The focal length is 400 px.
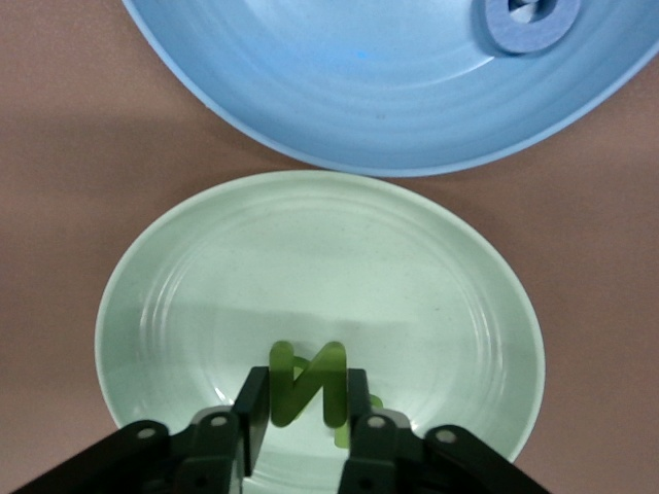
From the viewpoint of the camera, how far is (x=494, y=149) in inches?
5.46

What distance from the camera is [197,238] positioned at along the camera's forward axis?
0.556 ft

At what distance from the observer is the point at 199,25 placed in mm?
138

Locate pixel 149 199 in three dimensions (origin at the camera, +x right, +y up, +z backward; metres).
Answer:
(-0.082, 0.023, -0.178)

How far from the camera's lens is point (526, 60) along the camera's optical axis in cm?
14.2

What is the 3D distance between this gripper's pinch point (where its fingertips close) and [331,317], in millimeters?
40

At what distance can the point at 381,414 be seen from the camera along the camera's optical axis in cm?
12.1

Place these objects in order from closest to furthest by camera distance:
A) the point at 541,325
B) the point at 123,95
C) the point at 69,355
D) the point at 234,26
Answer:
the point at 234,26 < the point at 123,95 < the point at 541,325 < the point at 69,355

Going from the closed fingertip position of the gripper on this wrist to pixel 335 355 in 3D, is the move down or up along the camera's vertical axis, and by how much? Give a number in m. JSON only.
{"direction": "up", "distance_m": 0.023}

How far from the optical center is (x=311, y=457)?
0.217m

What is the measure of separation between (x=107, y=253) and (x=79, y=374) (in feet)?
0.256

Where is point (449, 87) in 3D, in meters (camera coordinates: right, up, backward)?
(0.043, 0.061, -0.148)

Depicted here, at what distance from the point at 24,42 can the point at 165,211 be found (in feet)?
0.272

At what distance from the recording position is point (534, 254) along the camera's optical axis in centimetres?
17.4

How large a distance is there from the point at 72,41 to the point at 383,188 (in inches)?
5.34

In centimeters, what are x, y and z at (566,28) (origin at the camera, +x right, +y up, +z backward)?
(7.9, 7.6, -13.4)

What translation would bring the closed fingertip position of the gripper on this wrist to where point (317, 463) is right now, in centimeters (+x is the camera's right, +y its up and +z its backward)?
(0.2, -5.4, -5.3)

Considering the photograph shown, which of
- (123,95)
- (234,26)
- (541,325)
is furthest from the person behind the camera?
(541,325)

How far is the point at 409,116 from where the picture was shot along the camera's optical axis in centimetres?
14.9

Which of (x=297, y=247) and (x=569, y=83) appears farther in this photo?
(x=297, y=247)

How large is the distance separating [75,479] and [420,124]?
0.147 m

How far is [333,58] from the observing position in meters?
0.148

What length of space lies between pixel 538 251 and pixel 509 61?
80 mm

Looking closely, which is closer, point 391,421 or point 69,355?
point 391,421

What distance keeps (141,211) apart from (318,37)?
10.7 centimetres

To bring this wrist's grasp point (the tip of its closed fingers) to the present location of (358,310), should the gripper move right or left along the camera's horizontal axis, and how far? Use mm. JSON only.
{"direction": "right", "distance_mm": 22}

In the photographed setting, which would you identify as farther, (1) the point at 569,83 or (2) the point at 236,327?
(2) the point at 236,327
